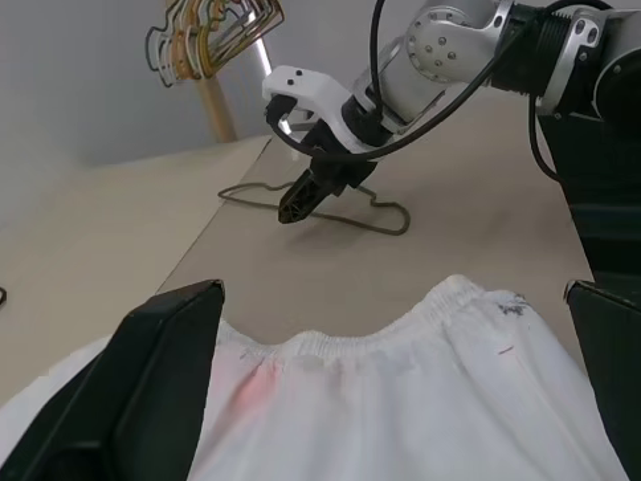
the shorts at (x=386, y=443) depth (inches): 11.0
